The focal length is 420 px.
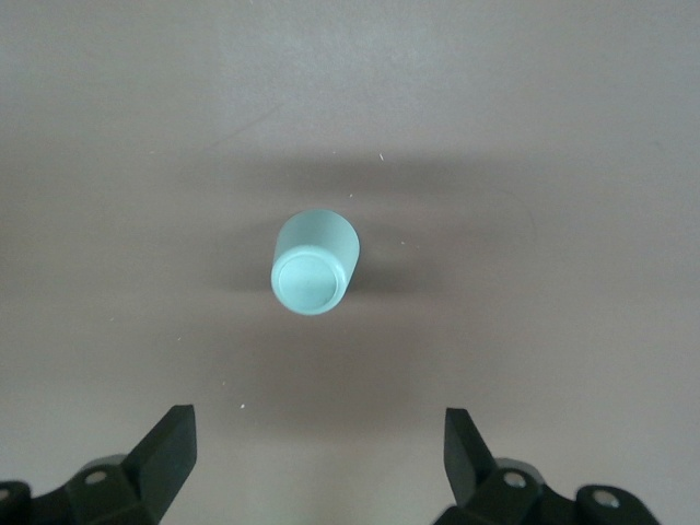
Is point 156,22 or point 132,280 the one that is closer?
point 156,22

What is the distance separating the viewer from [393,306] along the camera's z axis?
1.348ft

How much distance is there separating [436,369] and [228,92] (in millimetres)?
325

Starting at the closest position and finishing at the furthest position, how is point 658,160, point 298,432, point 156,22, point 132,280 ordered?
1. point 156,22
2. point 658,160
3. point 132,280
4. point 298,432

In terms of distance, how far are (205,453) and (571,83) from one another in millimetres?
518

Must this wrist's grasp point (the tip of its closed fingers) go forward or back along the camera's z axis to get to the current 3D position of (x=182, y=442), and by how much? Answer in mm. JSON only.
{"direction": "back", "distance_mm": 25}

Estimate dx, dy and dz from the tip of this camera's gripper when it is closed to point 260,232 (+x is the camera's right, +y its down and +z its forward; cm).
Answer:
(-7.3, -8.9, 22.3)

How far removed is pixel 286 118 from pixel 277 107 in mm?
11

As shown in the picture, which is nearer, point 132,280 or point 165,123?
point 165,123

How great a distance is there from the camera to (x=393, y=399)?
44.8 cm

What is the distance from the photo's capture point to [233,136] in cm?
35.7

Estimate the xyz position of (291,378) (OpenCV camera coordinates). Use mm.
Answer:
(-64, 120, 441)

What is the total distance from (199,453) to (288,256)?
0.308 m

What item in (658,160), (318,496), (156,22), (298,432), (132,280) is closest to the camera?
(156,22)

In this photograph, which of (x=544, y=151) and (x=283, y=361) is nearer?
(x=544, y=151)

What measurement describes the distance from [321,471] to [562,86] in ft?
1.503

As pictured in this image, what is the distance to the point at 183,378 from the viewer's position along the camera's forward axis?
1.453 feet

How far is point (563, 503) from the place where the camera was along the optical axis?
102mm

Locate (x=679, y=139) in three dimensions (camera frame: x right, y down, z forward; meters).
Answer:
(0.275, -0.105, 0.353)

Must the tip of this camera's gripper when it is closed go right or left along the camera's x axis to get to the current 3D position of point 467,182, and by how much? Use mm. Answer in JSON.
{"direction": "right", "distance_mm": 111}

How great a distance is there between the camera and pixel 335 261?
12.16 inches

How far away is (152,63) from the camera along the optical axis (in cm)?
33.9

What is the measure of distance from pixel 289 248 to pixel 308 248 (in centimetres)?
1.6

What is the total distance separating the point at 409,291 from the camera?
0.405 meters

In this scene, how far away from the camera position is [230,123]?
1.161 feet

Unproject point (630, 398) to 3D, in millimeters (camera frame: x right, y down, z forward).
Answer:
(294, 142, 443)

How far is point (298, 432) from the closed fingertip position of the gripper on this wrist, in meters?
0.331
